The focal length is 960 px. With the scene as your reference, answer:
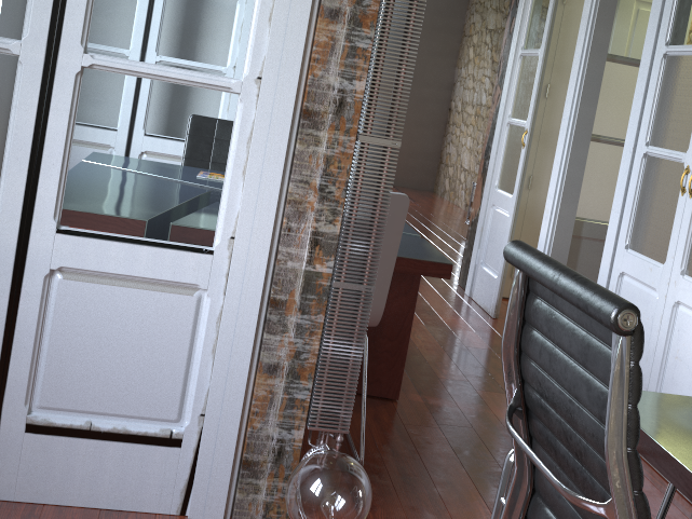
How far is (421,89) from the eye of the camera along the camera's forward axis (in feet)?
40.2

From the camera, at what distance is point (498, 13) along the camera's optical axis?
34.9 feet

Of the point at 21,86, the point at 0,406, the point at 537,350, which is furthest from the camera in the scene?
the point at 0,406

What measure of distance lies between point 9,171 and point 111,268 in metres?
0.35

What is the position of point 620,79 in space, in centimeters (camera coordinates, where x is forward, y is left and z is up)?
(494, -145, 95)

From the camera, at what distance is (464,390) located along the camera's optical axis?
4.22 m

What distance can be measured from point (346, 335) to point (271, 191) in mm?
433

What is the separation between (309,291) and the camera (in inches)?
102

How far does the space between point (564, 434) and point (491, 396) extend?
280 centimetres

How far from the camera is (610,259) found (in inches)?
165

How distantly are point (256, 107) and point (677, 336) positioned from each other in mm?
1972

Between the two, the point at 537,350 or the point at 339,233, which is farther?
the point at 339,233

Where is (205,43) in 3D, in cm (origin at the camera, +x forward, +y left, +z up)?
(245, 36, 56)

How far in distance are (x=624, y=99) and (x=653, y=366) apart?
5.89ft

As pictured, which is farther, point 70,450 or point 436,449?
point 436,449

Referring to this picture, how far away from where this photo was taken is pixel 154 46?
2.43 m

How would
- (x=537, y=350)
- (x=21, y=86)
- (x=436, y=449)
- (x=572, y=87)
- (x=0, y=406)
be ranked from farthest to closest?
(x=572, y=87) → (x=436, y=449) → (x=0, y=406) → (x=21, y=86) → (x=537, y=350)

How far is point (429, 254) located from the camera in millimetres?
3503

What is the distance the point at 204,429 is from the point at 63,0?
1175mm

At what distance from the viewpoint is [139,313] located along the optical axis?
2.57 m

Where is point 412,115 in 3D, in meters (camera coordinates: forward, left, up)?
(12.31, -0.87, 1.87)

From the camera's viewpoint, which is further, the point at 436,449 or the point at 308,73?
the point at 436,449

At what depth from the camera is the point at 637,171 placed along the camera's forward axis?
4043mm
